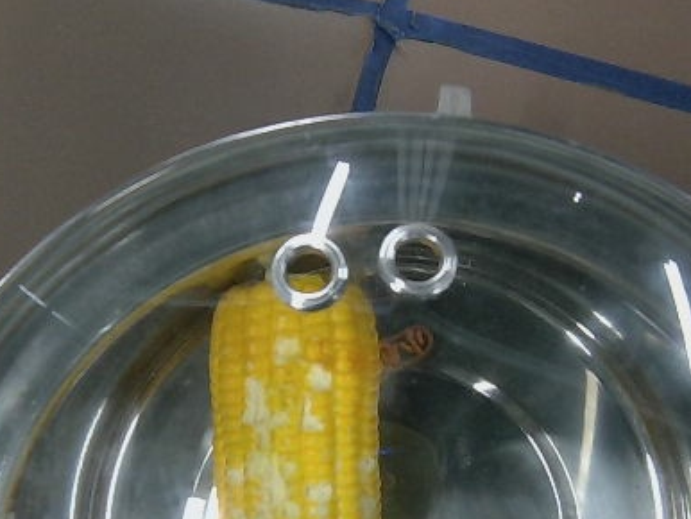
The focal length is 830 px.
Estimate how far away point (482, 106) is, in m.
0.32
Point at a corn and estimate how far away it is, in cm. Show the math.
Pixel: (294, 373)
Opposite edges: (216, 471), (376, 464)
Apparent size = sqrt((376 - 216)^2 + (471 - 464)^2) = 160 px
True size: about 4.7 cm
Depth = focal length * true size / apparent size = 830 * 4.7 / 160 = 24.4 cm
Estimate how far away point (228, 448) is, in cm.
24.0
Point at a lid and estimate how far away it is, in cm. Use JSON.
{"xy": [627, 423], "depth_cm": 26.0}
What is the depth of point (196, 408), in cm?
27.3
